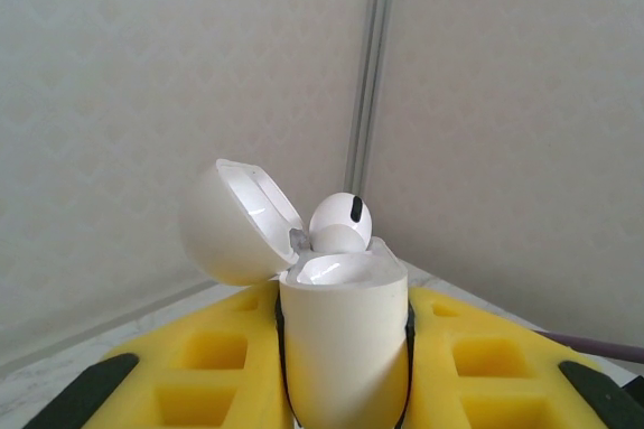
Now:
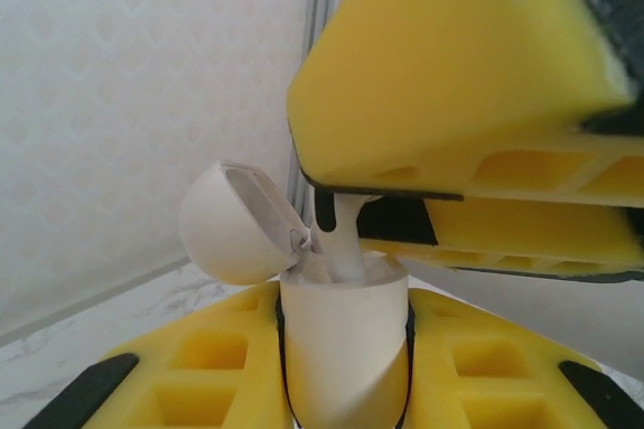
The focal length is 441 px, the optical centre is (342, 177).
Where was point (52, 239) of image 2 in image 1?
[157, 240]
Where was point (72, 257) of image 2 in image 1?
[170, 256]
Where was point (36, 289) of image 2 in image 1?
[144, 281]
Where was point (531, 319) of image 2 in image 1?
[566, 329]
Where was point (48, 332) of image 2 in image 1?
[154, 315]
